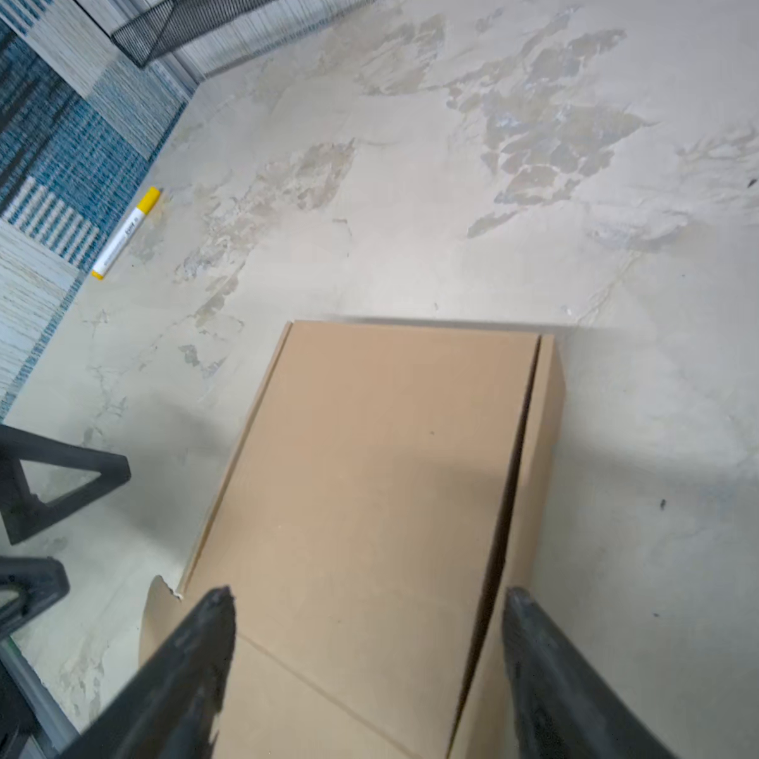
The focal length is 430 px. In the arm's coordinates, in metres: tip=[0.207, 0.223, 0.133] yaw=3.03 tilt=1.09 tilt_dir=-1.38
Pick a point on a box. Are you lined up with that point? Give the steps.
Box: at (370, 536)
Spot straight below the gripper: (465, 629)
Offset right in the image ≈ -0.036 m
Offset up in the image ≈ 0.033 m
Image right, in the arm's axes = (cos(yaw), sin(yaw)) = (cos(3.03), sin(3.03)) = (-0.994, 0.111)
Image up, in the arm's axes = (-sin(yaw), cos(yaw)) = (-0.111, -0.994)
Move = offset right * image right + offset up * image up = -0.036 * (-0.994, 0.111) + 0.033 * (-0.111, -0.994) = (0.032, -0.037) m
Target = tip + move = (0.207, 0.223) + (0.032, -0.037) = (0.239, 0.186) m
Length of the move = sqrt(0.032^2 + (-0.037)^2) = 0.049 m
Lined up (within 0.02 m)? 0.049 >= 0.02, so no
